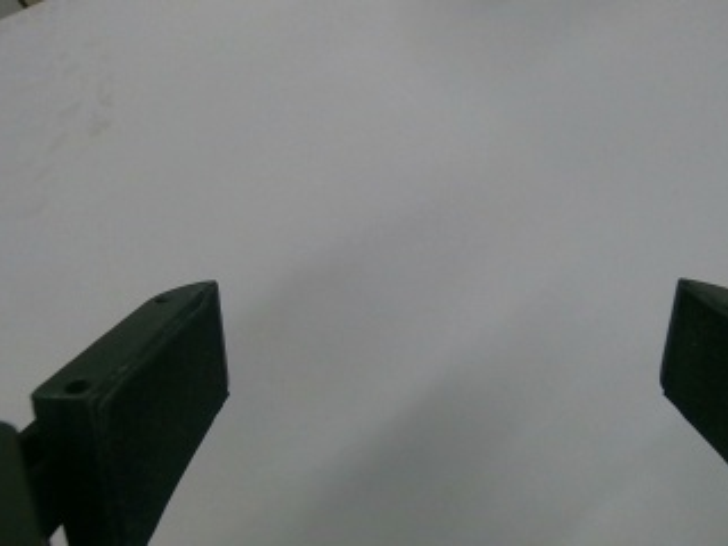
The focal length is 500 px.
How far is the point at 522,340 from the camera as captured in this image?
15.1 cm

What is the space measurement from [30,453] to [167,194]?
173mm

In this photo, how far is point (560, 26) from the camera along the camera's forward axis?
234 millimetres

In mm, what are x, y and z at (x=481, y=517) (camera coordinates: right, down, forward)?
(31, 64, 127)

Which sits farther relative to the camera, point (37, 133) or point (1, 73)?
point (1, 73)

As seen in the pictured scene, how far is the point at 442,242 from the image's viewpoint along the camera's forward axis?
7.00 inches

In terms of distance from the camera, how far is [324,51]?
261 millimetres

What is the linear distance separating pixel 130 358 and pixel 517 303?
12.1cm

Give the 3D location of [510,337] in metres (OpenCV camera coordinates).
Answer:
(0.046, 0.020, 0.152)

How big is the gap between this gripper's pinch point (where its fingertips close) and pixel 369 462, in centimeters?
5.6

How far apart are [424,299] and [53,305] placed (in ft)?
0.477

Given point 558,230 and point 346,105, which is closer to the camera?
point 558,230

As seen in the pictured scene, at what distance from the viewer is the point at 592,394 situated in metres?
0.138

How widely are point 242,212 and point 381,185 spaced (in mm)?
59

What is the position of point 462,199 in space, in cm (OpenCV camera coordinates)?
(3.8, -2.8, 18.7)

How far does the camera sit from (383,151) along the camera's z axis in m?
0.210

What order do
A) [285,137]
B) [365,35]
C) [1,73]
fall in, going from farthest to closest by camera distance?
[1,73] → [365,35] → [285,137]

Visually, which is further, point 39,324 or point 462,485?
point 39,324

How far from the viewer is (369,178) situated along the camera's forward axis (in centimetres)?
20.3

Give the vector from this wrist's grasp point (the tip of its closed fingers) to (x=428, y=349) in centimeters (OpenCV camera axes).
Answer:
(0.5, 1.7, 4.4)

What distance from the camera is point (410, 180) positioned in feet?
0.649

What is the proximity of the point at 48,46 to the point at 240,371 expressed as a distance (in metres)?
0.284

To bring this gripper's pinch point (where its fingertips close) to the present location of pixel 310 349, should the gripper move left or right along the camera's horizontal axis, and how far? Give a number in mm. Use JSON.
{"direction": "left", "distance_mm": 33}

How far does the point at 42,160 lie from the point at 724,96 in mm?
313

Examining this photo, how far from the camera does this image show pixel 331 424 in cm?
14.9

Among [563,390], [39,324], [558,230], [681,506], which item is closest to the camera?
[681,506]

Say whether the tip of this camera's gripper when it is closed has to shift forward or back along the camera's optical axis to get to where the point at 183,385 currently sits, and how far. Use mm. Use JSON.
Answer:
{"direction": "back", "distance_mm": 31}
